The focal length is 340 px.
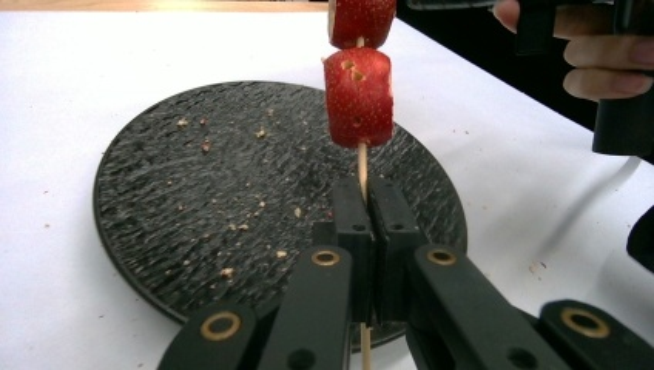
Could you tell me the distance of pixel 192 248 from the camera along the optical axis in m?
0.156

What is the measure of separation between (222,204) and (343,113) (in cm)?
11.3

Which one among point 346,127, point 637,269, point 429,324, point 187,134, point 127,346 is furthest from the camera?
point 637,269

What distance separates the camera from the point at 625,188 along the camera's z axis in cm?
32.8

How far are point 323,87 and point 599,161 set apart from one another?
31.0 cm

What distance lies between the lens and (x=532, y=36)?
18.2cm

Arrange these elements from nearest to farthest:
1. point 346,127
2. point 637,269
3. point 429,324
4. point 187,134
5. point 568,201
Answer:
point 429,324
point 346,127
point 187,134
point 637,269
point 568,201

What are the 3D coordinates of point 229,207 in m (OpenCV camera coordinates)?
(-0.053, 0.013, 0.183)

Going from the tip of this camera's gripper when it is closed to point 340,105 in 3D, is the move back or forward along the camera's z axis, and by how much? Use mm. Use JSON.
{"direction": "back", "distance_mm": 18}

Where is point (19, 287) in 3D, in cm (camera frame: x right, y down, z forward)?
(-12.9, 4.3, 14.0)

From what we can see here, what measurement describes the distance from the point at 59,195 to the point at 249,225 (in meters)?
0.102

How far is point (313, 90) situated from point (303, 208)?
121 mm

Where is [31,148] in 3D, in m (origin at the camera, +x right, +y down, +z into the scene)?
(-0.171, -0.021, 0.193)

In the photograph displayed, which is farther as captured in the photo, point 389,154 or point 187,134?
point 389,154

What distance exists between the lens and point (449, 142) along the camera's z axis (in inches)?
12.29

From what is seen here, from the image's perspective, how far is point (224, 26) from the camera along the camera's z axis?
0.380m

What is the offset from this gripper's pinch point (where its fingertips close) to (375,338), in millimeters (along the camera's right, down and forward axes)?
(8, 51, 12)

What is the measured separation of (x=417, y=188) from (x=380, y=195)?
0.454ft

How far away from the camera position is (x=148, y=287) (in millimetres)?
129

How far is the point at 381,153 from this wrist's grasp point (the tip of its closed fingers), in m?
0.142

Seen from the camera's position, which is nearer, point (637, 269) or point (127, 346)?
point (127, 346)

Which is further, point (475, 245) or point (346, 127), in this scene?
point (475, 245)

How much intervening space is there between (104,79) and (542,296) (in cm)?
34.4

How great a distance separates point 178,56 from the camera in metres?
0.307

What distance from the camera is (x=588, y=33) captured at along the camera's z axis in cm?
16.9

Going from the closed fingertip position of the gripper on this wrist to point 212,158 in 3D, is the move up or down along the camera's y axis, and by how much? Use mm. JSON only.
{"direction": "up", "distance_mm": 23}

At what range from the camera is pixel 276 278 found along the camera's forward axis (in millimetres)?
158
